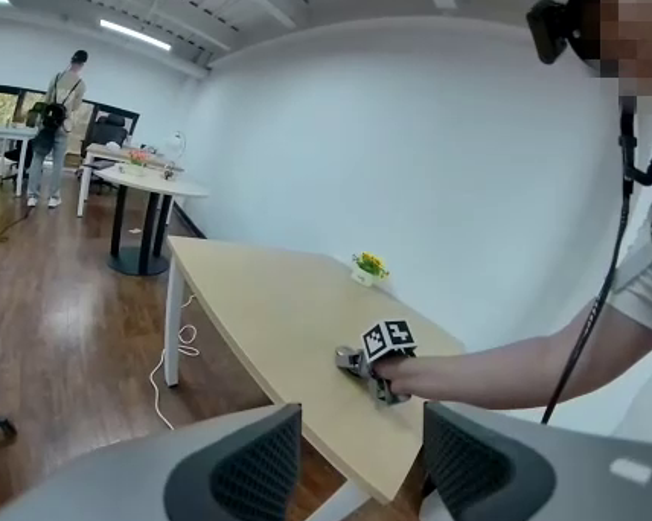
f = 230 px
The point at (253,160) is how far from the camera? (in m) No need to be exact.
roughly 2.37 m

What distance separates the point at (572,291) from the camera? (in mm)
roughly 724 mm

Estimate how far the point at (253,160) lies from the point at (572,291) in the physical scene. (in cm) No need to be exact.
roughly 279 cm

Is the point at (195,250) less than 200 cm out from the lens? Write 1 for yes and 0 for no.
1

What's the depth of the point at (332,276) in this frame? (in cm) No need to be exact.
roughly 120 cm

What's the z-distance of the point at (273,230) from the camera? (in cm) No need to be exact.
roughly 207 cm

